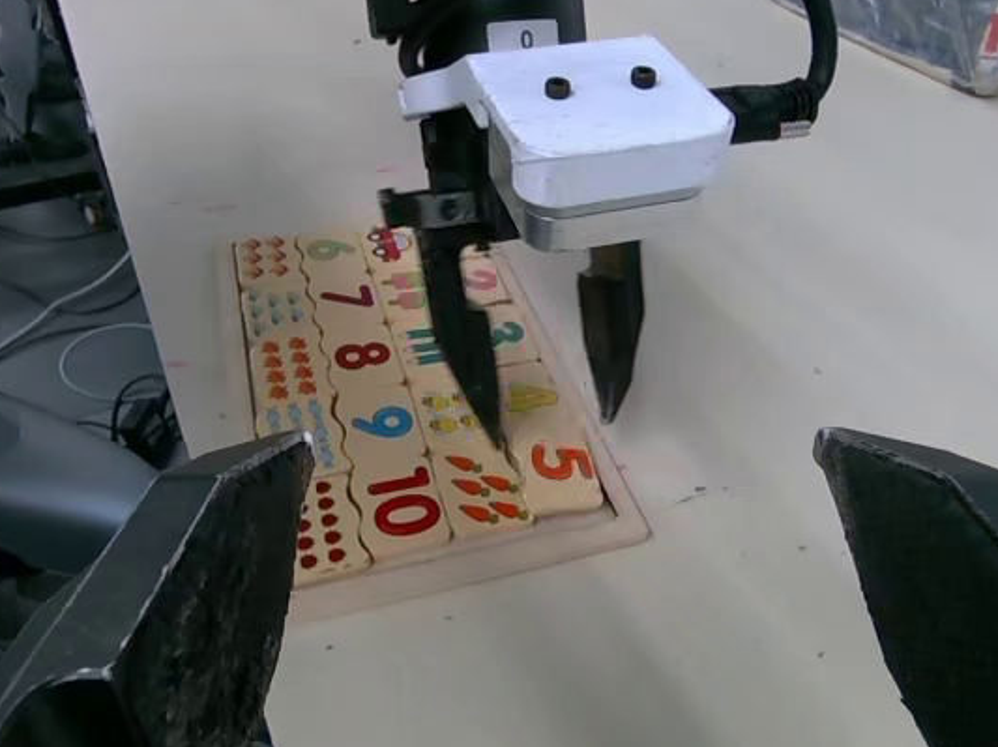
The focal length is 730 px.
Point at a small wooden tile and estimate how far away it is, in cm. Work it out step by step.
Position in the image: (397, 500)
Edges: (361, 513), (438, 495)
Span in the image = sqrt((438 - 361)^2 + (513 - 495)^2) = 79 px
Physical span: about 2.6 cm
Depth = focal length * physical span / span in the image = 730 * 2.6 / 79 = 24.0 cm
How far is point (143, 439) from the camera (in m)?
1.096
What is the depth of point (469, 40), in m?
0.196
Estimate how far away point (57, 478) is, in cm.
42.3
